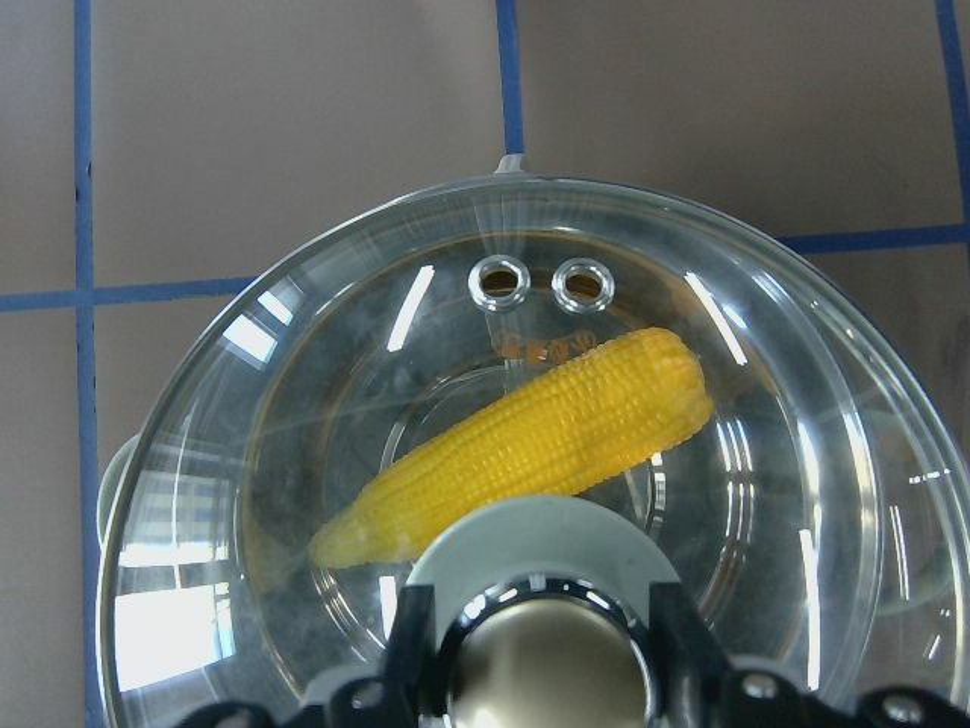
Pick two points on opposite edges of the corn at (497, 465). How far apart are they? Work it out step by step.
True size ~ 16.5 cm
Opposite edges: (313, 557), (698, 365)
Size in the image = sqrt((698 - 313)**2 + (557 - 365)**2) = 430 px
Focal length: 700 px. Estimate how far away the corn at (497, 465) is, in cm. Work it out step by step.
Distance = focal length * true size / size in the image = 700 * 16.5 / 430 = 26.9 cm
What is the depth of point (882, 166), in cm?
37.0
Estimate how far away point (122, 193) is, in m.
0.39
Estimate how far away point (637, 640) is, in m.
0.14
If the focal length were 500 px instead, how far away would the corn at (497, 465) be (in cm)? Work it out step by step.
Distance = focal length * true size / size in the image = 500 * 16.5 / 430 = 19.2 cm
